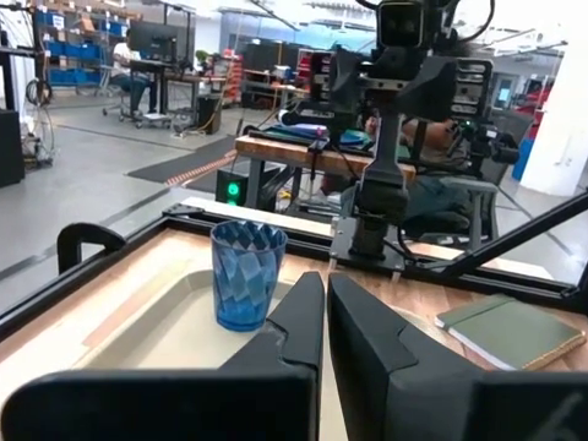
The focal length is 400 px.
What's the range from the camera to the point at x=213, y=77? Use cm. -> 534.9
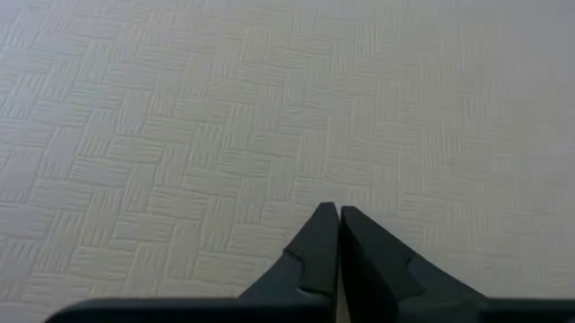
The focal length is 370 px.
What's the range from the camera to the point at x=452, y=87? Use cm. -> 12.5
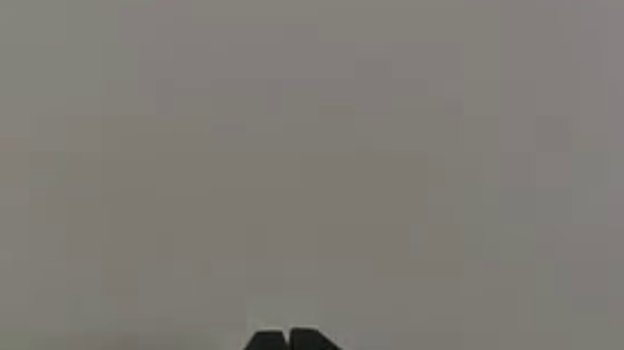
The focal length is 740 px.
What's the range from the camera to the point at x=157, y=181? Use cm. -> 13.2
